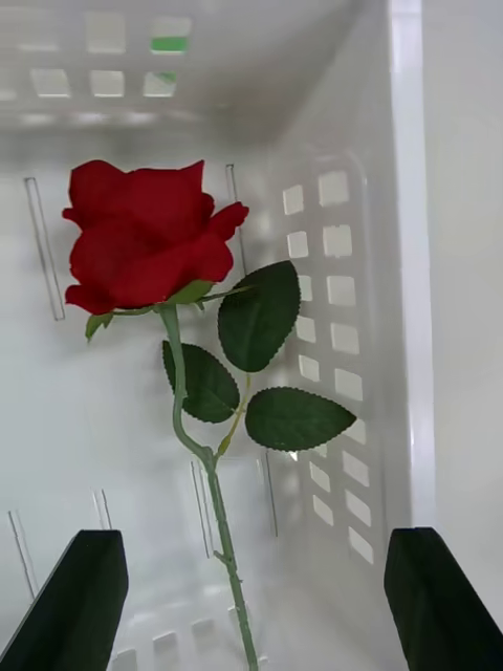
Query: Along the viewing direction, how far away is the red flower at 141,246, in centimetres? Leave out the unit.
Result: 17.1
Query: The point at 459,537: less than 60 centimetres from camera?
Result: Yes.
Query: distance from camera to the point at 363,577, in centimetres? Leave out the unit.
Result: 25.1
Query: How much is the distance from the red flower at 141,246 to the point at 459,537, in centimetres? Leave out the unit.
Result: 37.6
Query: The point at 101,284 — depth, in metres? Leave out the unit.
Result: 0.177
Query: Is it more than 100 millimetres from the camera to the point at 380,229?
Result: Yes.
